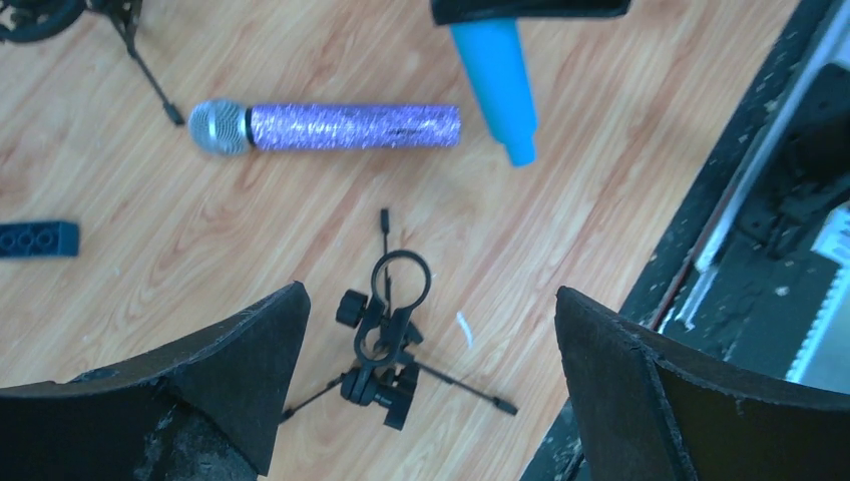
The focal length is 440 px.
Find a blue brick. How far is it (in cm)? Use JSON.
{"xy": [38, 238], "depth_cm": 37.7}
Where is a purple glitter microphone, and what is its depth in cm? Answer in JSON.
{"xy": [341, 126], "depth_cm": 38.2}
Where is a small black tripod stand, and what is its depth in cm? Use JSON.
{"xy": [386, 341], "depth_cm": 36.0}
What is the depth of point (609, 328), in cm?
10.5
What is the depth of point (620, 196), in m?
0.41
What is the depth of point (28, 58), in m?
0.42
